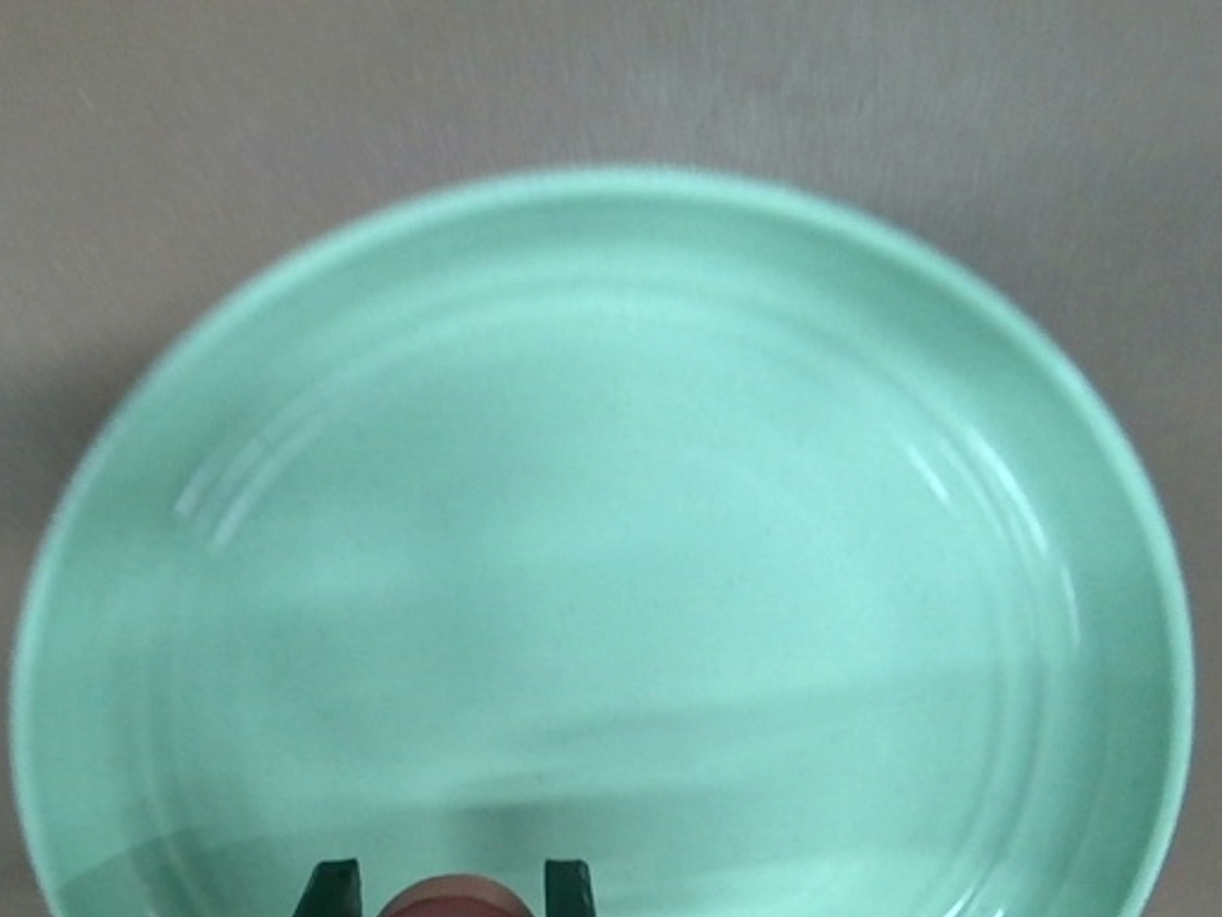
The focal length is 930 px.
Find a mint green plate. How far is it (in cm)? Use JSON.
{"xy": [699, 525], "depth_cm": 16.4}
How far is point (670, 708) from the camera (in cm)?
17.4
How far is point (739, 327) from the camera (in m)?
0.151
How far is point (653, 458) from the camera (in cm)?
16.1
